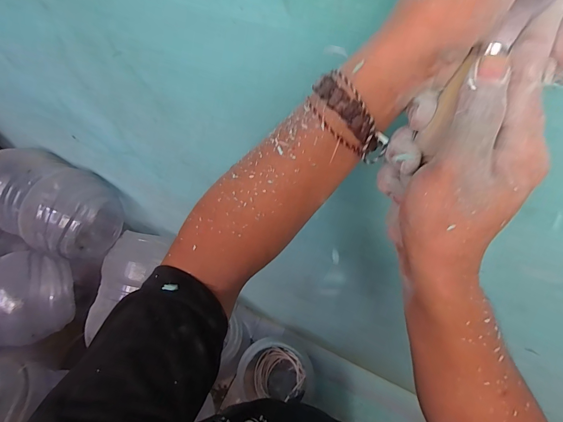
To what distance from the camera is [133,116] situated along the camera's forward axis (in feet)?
1.894

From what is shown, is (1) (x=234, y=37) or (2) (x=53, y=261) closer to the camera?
(1) (x=234, y=37)

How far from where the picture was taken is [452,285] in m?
0.201

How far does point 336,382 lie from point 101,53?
126.7 cm

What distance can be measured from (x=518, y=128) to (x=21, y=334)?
42.18 inches

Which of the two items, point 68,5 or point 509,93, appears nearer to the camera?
point 509,93

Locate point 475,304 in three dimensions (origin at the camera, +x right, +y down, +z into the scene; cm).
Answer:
(11.3, 5.5, 20.9)

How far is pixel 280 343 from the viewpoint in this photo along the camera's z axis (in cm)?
106.7

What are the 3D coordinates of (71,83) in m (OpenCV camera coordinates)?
(-0.394, -0.239, 0.597)

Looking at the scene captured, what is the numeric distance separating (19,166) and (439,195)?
985mm

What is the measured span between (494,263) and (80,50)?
0.656m

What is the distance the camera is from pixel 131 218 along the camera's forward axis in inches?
38.14

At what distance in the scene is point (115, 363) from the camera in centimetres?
22.1

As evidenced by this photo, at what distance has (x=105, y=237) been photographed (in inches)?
37.51

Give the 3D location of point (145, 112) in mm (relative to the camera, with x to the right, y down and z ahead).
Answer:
(-229, -164, 545)

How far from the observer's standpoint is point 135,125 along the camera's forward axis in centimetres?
59.1

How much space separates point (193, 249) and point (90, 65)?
0.435 metres

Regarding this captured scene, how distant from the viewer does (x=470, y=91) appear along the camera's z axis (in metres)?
0.182

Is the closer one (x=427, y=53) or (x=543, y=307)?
(x=427, y=53)

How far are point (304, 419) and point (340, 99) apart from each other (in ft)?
1.166

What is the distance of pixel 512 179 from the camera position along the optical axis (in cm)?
17.8

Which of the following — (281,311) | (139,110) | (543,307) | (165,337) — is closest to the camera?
(165,337)

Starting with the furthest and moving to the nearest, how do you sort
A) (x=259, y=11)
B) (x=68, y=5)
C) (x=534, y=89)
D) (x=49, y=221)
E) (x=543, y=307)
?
(x=49, y=221)
(x=543, y=307)
(x=68, y=5)
(x=259, y=11)
(x=534, y=89)
